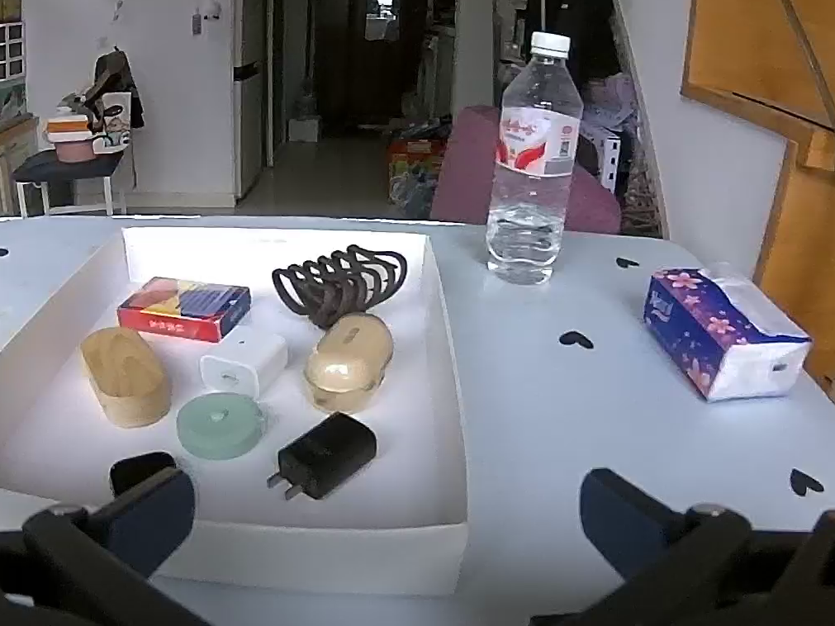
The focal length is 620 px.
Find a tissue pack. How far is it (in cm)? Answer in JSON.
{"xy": [723, 332], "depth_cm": 38.3}
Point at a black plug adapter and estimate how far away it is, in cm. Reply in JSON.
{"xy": [328, 453], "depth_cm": 30.7}
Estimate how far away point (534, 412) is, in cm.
38.5
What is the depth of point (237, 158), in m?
2.858
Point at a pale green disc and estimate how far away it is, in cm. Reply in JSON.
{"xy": [220, 427], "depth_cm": 33.3}
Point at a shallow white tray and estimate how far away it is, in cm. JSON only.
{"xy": [454, 394], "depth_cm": 31.7}
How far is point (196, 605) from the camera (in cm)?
24.3
